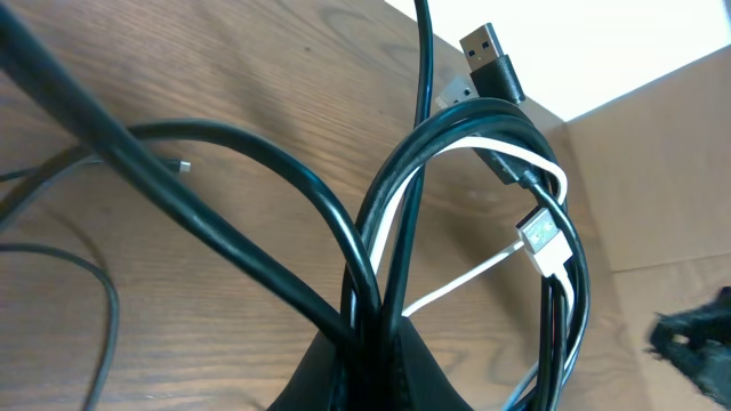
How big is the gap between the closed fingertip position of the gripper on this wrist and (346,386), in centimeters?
2.2

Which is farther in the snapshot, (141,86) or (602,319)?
(602,319)

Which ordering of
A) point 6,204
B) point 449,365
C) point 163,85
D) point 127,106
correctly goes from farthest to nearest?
point 449,365
point 163,85
point 127,106
point 6,204

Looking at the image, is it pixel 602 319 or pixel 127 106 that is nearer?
pixel 127 106

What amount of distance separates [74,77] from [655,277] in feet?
3.38

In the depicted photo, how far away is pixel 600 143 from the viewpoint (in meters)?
0.92

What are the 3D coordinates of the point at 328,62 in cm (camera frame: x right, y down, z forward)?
(-4.9, -17.5, 45.1)

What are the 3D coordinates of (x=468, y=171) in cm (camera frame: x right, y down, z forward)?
(15.8, -5.3, 58.7)

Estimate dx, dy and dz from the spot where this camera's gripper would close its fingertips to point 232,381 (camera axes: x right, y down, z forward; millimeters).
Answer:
(-101, 98, 179)

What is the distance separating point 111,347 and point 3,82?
7.32 inches

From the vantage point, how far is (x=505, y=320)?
528mm

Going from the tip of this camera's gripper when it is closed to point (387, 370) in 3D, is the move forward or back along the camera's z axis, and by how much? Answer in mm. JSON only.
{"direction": "back", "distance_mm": 18}

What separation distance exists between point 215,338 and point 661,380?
92.7 cm

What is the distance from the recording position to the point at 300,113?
397 mm

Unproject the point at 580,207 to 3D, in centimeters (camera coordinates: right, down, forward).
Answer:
(50.0, 0.4, 86.8)

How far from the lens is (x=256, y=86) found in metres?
0.37

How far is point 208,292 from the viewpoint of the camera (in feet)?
0.93

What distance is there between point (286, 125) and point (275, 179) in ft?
0.21

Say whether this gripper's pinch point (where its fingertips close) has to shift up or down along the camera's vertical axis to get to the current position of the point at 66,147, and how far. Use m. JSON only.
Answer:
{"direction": "up", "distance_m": 0.073}

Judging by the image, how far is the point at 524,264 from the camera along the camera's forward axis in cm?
61.4

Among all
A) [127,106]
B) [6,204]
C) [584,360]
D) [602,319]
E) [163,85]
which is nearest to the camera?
[6,204]

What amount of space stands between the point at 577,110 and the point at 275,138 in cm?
88.6

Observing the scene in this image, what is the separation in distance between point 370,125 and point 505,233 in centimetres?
29.8

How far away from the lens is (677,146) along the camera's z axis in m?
0.80

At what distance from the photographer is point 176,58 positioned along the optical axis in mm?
324

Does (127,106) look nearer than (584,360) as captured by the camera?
Yes

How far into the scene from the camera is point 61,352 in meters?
0.22
